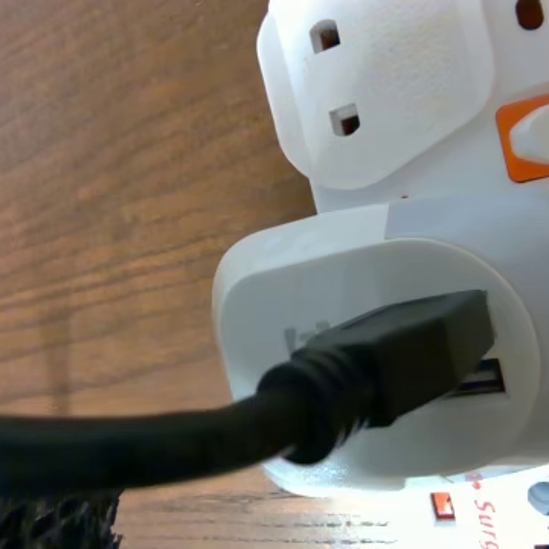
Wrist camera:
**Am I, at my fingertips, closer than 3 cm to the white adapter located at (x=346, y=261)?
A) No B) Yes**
A) No

